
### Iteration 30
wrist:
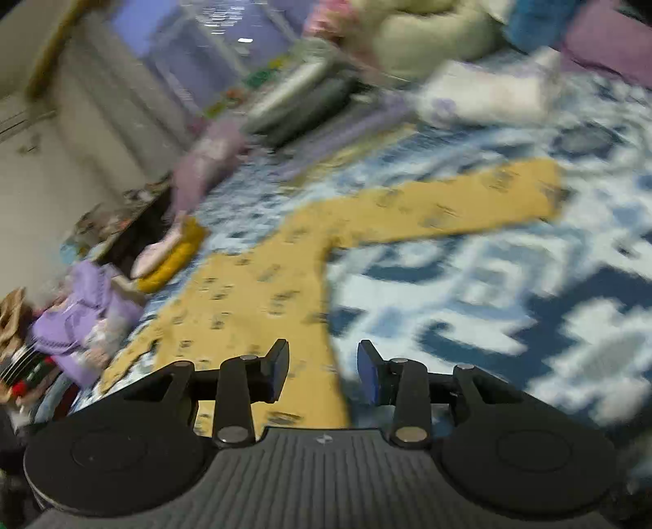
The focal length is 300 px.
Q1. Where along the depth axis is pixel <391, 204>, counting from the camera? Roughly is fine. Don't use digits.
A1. twelve inches


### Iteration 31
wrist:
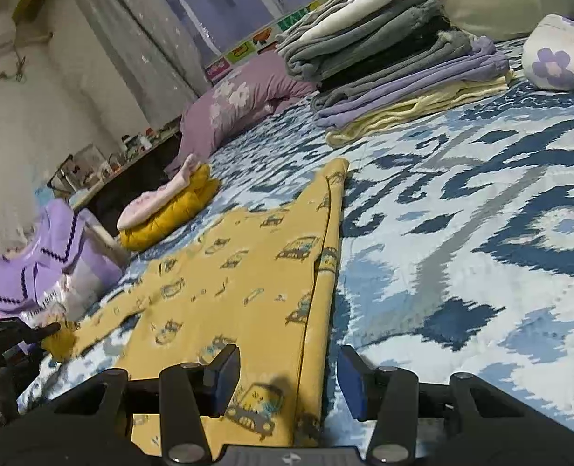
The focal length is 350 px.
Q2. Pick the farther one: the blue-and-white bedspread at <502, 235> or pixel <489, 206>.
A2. pixel <489, 206>

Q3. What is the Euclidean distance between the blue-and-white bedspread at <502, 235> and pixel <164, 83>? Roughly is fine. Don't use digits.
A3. seventy-nine inches

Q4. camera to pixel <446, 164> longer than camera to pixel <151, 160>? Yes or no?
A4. no

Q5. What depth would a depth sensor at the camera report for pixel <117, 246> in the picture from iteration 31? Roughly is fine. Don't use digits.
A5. twenty-five inches

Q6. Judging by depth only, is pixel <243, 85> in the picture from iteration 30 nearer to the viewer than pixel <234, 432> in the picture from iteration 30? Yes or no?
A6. no


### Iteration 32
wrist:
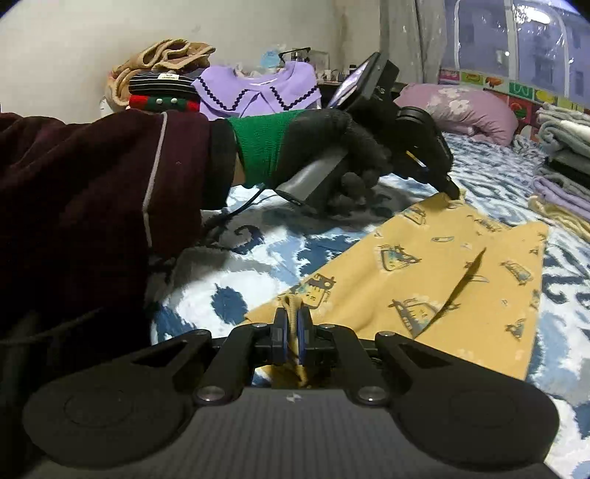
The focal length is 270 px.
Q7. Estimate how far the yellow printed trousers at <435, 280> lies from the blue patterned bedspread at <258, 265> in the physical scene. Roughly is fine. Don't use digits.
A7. five inches

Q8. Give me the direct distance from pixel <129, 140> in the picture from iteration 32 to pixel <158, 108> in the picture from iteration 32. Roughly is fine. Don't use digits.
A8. eighteen inches

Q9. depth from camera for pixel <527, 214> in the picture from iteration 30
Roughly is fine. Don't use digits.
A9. seven inches

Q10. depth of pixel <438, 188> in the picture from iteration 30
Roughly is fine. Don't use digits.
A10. eleven inches

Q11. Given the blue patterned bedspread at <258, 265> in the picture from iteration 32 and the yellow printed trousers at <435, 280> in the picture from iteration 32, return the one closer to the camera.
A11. the yellow printed trousers

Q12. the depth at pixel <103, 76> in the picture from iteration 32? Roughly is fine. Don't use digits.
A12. forty-two inches

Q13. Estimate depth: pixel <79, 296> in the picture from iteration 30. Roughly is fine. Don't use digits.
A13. twenty-one inches

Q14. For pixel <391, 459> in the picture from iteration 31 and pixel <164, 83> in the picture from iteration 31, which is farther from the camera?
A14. pixel <164, 83> in the picture from iteration 31

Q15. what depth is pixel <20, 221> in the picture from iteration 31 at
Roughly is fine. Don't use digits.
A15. fifty-eight inches

